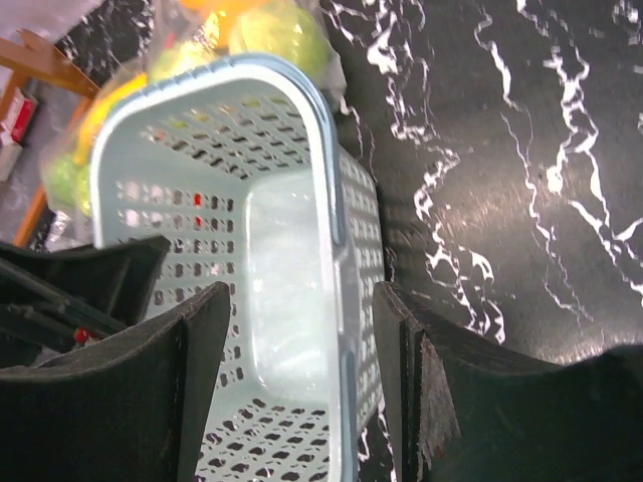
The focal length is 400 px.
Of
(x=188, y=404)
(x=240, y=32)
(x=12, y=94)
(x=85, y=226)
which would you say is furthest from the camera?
(x=12, y=94)

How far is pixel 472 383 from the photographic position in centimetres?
5.8

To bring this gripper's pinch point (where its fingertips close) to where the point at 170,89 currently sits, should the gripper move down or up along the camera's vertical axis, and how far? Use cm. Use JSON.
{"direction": "up", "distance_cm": 11.7}

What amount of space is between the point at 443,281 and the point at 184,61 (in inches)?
12.38

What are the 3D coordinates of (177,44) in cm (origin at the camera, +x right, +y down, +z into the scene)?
(-14.3, -19.7, 38.6)

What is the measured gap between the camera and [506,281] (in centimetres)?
32.8

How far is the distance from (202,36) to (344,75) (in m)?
0.147

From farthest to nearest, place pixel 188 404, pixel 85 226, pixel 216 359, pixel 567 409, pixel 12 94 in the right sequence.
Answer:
pixel 12 94 → pixel 85 226 → pixel 216 359 → pixel 188 404 → pixel 567 409

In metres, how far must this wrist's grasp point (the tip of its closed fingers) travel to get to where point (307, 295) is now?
0.260

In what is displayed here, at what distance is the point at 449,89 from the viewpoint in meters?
0.351

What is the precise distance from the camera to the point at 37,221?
0.588 metres

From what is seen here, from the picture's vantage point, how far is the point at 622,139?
29.6cm

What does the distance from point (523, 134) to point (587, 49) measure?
7.6cm

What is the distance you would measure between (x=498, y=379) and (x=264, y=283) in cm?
38.9

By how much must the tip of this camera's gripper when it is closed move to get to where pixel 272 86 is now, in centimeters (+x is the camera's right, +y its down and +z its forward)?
(-2.0, -10.7, 7.7)

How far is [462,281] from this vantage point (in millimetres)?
343

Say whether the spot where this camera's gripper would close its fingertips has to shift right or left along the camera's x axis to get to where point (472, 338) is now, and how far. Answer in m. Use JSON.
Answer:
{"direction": "right", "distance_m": 0.042}

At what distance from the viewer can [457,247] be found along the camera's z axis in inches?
13.61

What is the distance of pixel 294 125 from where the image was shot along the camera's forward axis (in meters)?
0.299

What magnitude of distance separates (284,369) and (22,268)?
26.6 cm

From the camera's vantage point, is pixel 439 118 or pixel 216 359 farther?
pixel 439 118

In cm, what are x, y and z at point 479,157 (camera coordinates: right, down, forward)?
(13.6, -7.5, 33.9)

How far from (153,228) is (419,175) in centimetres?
23.9

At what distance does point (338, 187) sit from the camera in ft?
0.710

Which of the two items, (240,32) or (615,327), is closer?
(615,327)

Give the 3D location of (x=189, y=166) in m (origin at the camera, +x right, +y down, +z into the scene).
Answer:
(-0.120, -0.071, 0.355)

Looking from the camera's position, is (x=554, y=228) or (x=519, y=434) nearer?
(x=519, y=434)
